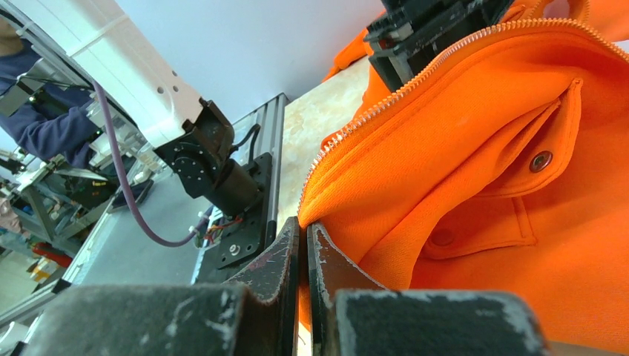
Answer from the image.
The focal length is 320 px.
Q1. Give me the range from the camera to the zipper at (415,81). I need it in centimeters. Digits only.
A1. 13.4

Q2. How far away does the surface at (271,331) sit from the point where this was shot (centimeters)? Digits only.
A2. 5.0

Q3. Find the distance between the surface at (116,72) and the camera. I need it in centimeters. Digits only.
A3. 30.1

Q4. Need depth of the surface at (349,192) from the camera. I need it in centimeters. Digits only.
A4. 12.8

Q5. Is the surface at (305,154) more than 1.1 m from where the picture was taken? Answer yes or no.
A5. No.

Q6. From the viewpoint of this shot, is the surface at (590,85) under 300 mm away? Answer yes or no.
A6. Yes.

